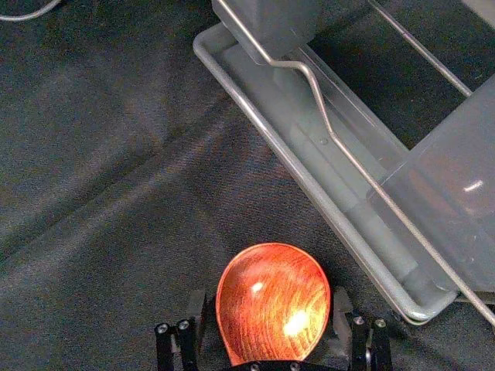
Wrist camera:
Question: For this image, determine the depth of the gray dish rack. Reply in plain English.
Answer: Seen from the camera, the gray dish rack lies at a depth of 20.0 cm.

